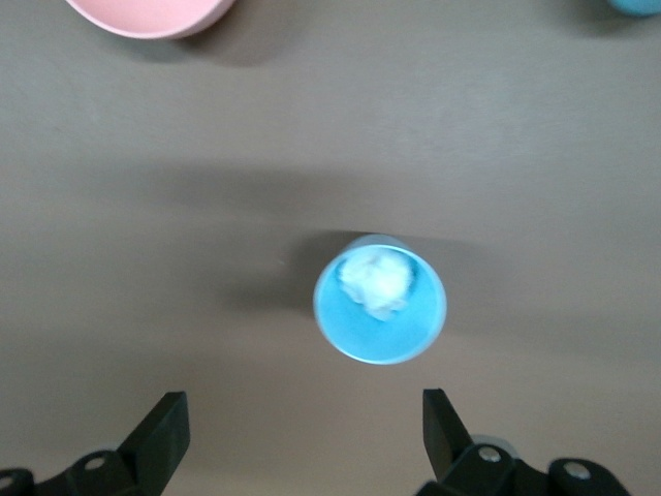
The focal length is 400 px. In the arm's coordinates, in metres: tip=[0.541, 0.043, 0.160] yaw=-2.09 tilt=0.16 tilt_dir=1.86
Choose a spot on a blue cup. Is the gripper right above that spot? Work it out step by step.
Blue cup: pixel (370, 340)
Spot straight below the gripper: (336, 289)
Offset right in the picture ≈ 0.026 m
Offset up in the picture ≈ -0.027 m
Picture right, in the arm's axes = (cos(yaw), sin(yaw)) = (cos(-2.09), sin(-2.09)) = (-0.496, -0.868)
Picture up, in the arm's axes = (-sin(yaw), cos(yaw)) = (0.868, -0.496)
Move = offset right × picture right + offset up × picture up = 0.026 × (-0.496, -0.868) + (-0.027) × (0.868, -0.496) = (-0.036, -0.009) m
Goal = tip + move = (0.541, 0.043) + (-0.036, -0.009) = (0.505, 0.034) m
Distance to move = √((-0.036)² + (-0.009)²) = 0.037 m
Lined up (within 0.02 m)? 0.037 ≥ 0.02, so no
